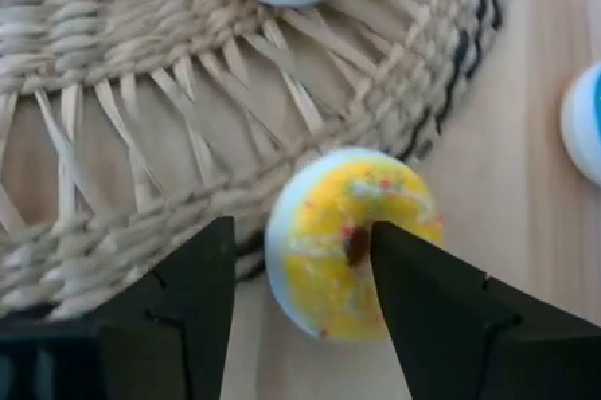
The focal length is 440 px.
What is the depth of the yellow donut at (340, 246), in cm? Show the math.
True size ≈ 4.7 cm
Edges: (301, 327), (392, 159)
Size in the image = √((392 - 301)² + (327 - 159)²) = 191 px
Depth = focal length · true size / size in the image = 440 · 4.7 / 191 = 10.8 cm
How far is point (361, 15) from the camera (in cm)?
13.6
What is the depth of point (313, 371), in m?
0.118
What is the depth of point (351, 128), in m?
0.129
